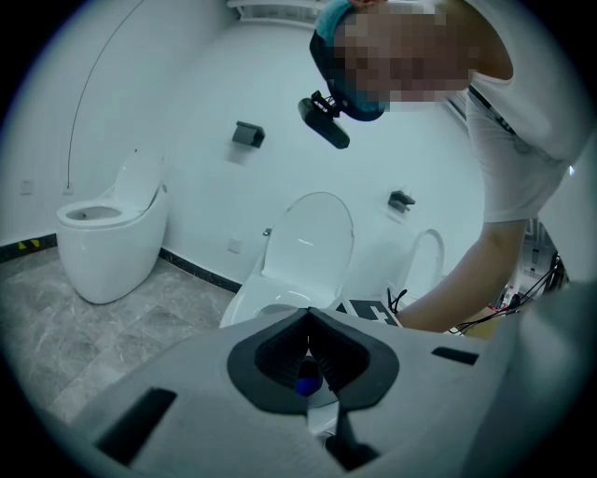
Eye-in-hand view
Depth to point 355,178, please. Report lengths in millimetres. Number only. 886
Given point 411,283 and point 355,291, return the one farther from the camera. point 355,291
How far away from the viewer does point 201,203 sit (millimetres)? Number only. 842
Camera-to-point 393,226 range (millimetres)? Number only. 966
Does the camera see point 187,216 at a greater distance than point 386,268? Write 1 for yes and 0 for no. 0
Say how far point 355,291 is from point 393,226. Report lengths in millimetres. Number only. 581
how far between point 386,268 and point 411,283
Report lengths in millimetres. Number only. 236
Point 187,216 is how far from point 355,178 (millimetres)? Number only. 1223
